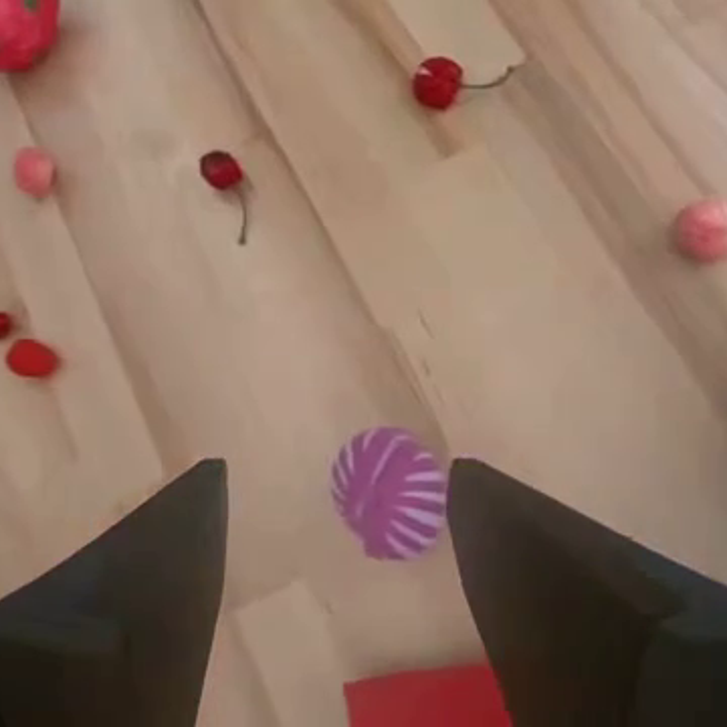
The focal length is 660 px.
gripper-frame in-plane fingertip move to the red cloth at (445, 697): right by 5.8 cm; down by 17.5 cm
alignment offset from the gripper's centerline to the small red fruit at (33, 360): left by 15.8 cm; down by 7.4 cm
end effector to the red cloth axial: 11.7 cm
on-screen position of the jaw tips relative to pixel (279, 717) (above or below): above
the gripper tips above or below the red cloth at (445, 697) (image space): above
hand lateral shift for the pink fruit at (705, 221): right by 17.7 cm
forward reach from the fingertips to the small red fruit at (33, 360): 26.3 cm
